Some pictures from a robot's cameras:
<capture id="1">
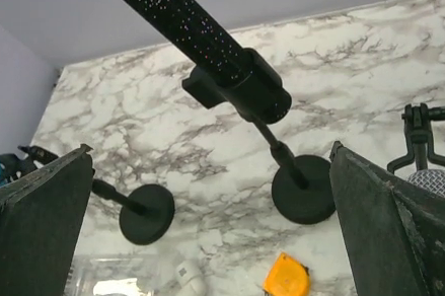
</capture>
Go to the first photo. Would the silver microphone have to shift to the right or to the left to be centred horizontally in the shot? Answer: left
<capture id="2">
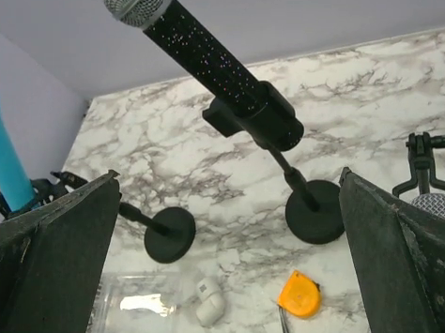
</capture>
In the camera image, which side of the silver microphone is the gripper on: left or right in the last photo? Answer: left
